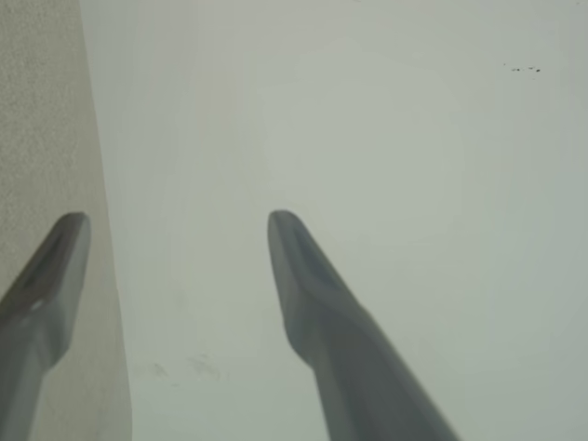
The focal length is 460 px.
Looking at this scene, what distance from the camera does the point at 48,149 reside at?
237 millimetres

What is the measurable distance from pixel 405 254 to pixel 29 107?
1.581 ft

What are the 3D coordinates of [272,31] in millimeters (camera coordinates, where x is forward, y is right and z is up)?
(457, -22, 191)

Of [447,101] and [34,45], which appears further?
[447,101]

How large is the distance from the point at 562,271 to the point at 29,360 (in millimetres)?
654

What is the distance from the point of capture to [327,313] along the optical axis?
8.0 cm

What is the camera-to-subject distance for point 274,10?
44.8 cm

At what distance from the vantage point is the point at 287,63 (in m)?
0.47

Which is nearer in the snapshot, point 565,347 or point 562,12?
point 562,12

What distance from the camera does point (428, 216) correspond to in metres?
0.57

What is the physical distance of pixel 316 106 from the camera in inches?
19.53

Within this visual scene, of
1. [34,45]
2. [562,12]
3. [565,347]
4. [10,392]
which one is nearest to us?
[10,392]

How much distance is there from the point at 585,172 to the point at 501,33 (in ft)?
0.63

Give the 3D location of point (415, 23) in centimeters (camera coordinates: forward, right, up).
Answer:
(46.3, 11.6, 19.1)

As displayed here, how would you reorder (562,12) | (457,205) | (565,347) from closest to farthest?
1. (562,12)
2. (457,205)
3. (565,347)

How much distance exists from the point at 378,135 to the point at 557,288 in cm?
30.7

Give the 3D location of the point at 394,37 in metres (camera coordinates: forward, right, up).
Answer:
(0.467, 0.097, 0.180)

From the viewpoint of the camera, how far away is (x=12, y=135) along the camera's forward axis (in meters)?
0.20

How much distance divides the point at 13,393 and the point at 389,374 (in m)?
0.06

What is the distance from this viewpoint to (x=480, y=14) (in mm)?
466

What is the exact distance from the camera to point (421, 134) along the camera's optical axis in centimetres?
52.2

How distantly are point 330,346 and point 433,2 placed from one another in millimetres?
460

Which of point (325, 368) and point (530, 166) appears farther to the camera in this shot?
point (530, 166)
